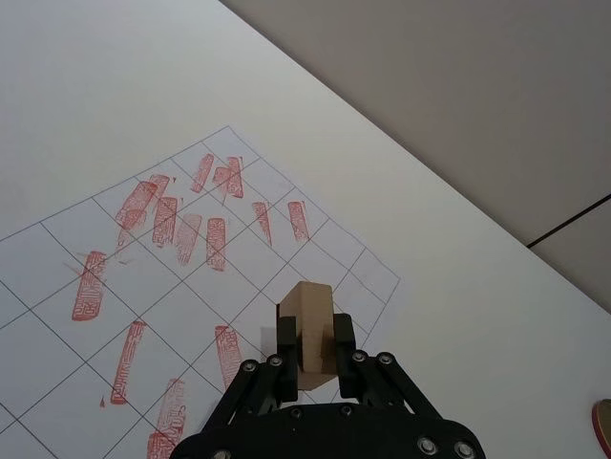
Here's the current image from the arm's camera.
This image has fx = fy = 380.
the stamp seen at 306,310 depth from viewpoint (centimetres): 17.0
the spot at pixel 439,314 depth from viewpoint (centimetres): 31.8
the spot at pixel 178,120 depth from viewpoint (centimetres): 30.6
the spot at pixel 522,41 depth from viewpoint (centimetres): 34.8
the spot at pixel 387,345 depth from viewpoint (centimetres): 27.9
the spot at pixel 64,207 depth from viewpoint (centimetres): 22.9
